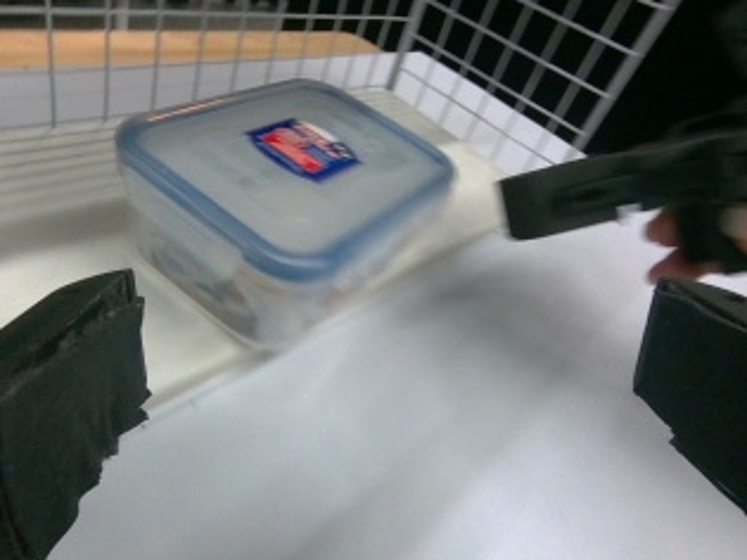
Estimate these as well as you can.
width (the container at <283, 205>) ... 4 inches
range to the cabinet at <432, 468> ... Not in view
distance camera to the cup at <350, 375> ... Cup not found
